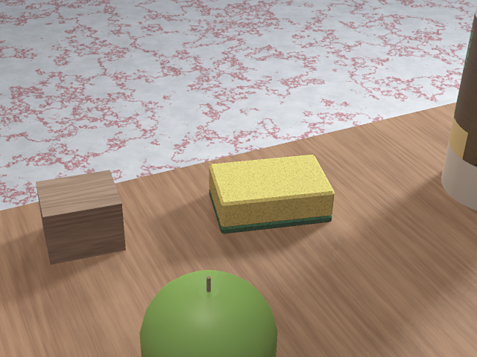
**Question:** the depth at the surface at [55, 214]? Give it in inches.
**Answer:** 21.0

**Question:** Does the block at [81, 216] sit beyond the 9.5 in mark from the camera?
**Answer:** yes

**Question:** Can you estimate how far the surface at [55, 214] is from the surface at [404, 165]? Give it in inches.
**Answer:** 12.7

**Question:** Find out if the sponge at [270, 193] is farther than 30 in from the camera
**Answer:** no

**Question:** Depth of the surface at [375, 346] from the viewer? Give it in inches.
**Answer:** 19.3

